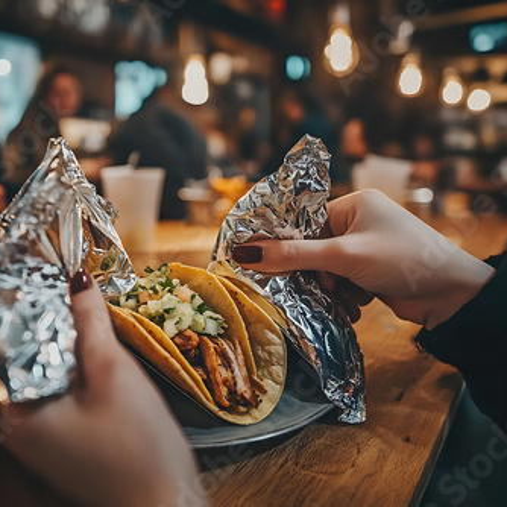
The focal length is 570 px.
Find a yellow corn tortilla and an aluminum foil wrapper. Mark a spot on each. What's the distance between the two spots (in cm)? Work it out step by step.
Yellow corn tortilla: at (237, 325), depth ≈ 42.5 cm
Aluminum foil wrapper: at (301, 290), depth ≈ 43.1 cm
Difference across the image ≈ 5.5 cm
Depth difference = 43.1 - 42.5 = 0.6 cm
Straight-line distance = √(difference across the image² + depth difference²) = √(5.5² + 0.6²) = 5.5 cm
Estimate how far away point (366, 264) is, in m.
0.428
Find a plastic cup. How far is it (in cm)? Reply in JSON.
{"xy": [135, 204], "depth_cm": 72.9}
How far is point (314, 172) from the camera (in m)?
0.417
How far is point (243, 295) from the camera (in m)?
0.438
